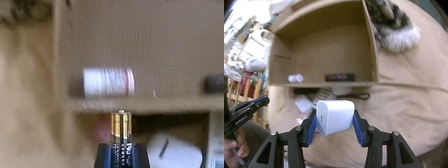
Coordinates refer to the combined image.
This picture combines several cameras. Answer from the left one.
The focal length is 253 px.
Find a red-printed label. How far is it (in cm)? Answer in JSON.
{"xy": [109, 82], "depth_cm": 23.7}
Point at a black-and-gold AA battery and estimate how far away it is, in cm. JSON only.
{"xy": [120, 154], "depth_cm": 11.4}
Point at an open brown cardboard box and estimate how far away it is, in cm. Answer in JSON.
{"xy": [62, 2], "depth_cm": 16.7}
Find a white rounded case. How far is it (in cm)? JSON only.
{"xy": [175, 154], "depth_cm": 22.2}
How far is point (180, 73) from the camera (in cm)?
27.1
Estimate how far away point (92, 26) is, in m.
0.26
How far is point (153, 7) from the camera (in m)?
0.27
